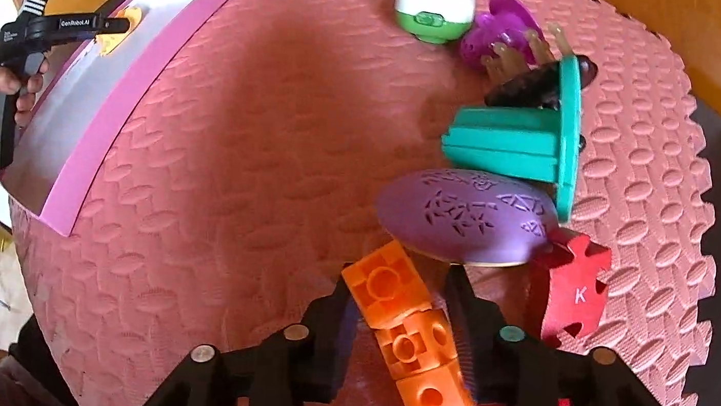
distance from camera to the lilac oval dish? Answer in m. 0.111
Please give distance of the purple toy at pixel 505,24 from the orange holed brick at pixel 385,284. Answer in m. 0.160
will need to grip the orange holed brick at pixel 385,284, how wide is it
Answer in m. 0.022
